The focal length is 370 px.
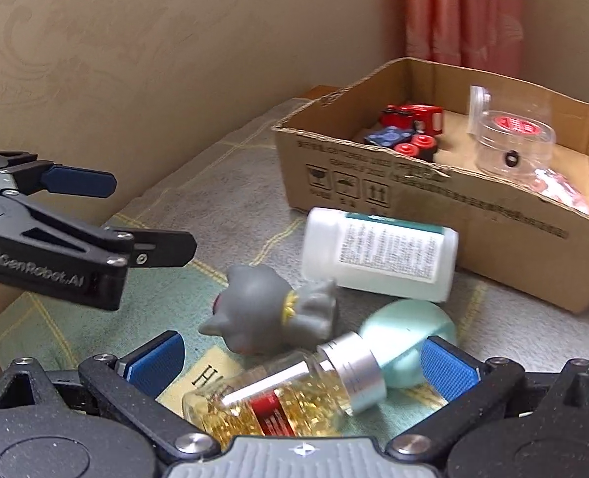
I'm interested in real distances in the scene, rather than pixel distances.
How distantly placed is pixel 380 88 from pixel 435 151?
0.402ft

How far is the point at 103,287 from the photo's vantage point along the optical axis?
0.383ft

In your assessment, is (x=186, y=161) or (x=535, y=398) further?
(x=186, y=161)

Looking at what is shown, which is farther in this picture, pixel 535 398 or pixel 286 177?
pixel 286 177

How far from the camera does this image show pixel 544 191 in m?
0.227

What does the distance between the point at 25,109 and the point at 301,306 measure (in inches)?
12.14

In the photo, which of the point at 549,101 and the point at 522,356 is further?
the point at 549,101

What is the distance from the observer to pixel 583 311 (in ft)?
0.636

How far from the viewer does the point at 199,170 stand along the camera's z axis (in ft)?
1.289

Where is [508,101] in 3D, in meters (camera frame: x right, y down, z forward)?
(0.219, -0.145, 0.317)

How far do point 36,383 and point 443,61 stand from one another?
772 millimetres

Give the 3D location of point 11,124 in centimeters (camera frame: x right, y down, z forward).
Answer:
(-26.3, -10.9, 25.5)

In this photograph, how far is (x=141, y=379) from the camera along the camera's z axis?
9.6cm

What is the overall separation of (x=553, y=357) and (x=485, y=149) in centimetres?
18.4

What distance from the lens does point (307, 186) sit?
0.934 feet

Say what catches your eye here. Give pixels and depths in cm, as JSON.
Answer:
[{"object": "white bottle", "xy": [381, 258], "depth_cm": 18.9}, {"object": "grey rubber toy", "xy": [267, 313], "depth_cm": 19.4}, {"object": "pale teal bottle", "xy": [411, 328], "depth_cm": 19.0}, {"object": "gold-flake bottle", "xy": [277, 402], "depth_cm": 15.1}, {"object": "open cardboard box", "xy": [515, 228], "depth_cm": 19.0}]

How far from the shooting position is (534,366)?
0.582 feet

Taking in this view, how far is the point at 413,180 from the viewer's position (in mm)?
219
